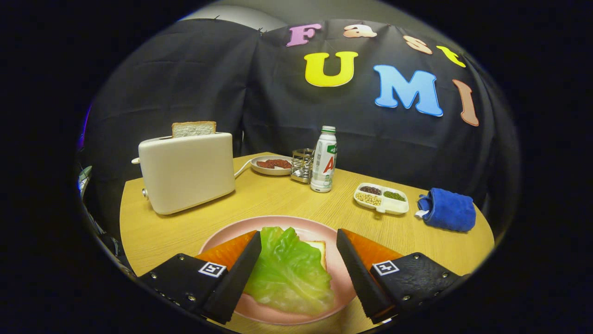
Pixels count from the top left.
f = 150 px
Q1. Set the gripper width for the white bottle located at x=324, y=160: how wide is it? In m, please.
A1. around 0.060 m

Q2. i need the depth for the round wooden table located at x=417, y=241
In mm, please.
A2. around 203 mm

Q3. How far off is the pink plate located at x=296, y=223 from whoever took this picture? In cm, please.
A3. around 23.9 cm

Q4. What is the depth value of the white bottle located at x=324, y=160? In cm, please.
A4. around 39.7 cm

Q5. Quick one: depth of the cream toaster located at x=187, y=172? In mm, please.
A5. around 244 mm

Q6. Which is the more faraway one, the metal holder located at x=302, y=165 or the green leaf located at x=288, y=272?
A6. the metal holder

